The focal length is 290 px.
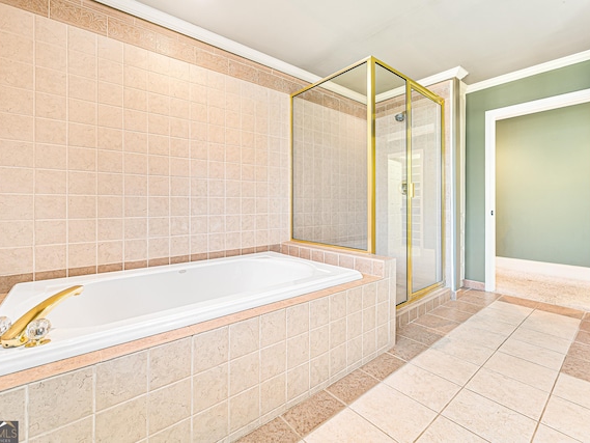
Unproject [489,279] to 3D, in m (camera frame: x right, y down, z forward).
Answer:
(2.17, 0.65, 3.33)

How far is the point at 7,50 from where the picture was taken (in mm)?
1555

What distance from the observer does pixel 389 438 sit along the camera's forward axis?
4.07ft

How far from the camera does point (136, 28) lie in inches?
78.1

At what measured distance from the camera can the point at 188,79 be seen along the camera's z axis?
2.21 m

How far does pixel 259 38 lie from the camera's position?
2.40 meters

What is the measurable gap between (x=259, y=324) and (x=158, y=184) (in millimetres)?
1364

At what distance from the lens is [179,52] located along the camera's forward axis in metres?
2.18

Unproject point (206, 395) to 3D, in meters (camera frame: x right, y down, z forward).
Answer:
(-0.35, 0.68, 1.11)

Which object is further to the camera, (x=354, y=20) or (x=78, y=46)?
(x=354, y=20)

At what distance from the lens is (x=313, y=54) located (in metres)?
2.66

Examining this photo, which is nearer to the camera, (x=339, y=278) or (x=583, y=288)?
(x=339, y=278)

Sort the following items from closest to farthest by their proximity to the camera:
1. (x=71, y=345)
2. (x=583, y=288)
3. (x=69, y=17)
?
1. (x=71, y=345)
2. (x=69, y=17)
3. (x=583, y=288)

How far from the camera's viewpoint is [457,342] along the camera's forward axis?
212 centimetres

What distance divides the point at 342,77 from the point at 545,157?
377cm

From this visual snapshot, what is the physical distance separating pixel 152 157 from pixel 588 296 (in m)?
4.54

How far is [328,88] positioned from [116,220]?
2.19 meters

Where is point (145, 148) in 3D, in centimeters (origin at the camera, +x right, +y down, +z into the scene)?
(-106, -51, 201)

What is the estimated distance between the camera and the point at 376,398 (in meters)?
1.49

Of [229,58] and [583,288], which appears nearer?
[229,58]

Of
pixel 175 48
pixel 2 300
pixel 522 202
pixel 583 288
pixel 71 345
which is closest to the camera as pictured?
pixel 71 345

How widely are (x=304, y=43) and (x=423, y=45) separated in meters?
1.04

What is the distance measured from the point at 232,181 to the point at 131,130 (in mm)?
835
